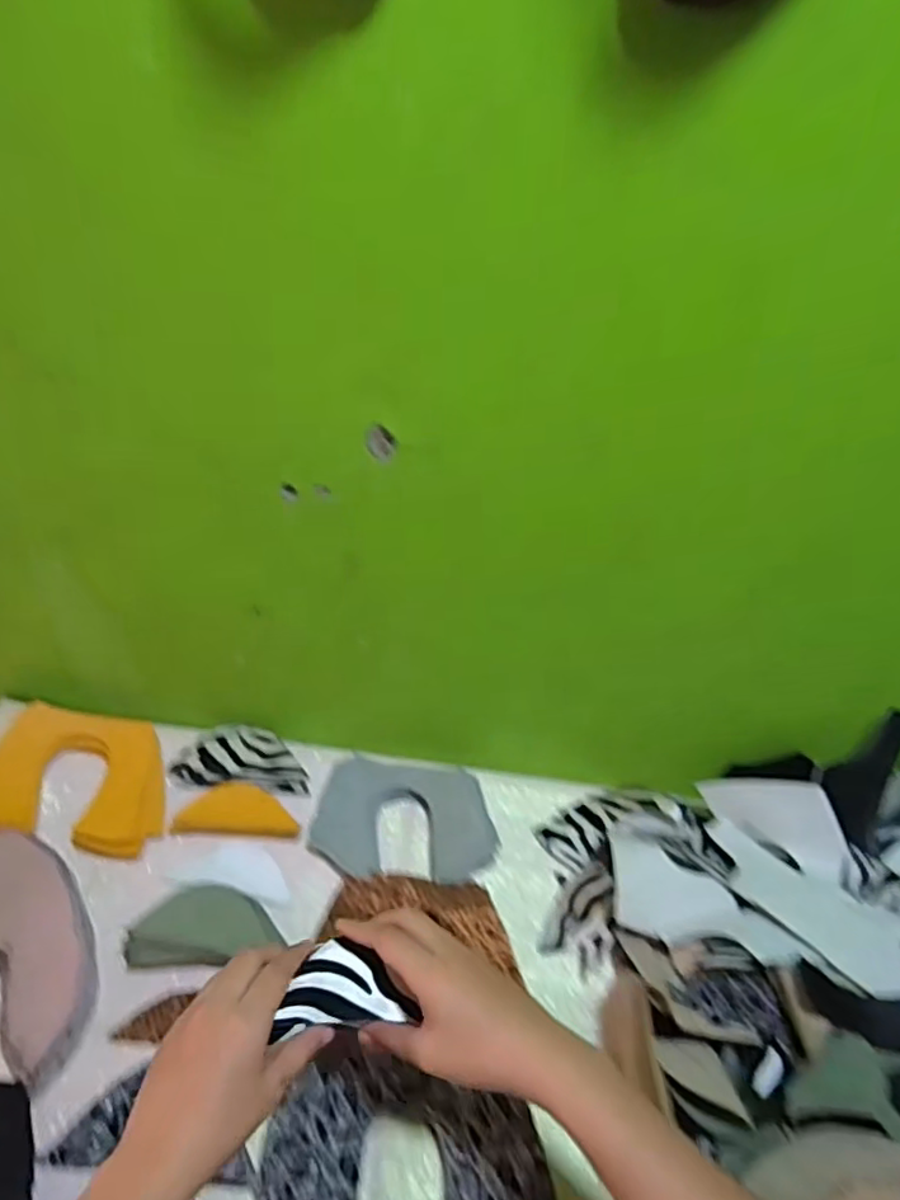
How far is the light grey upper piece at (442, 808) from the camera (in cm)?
68.2
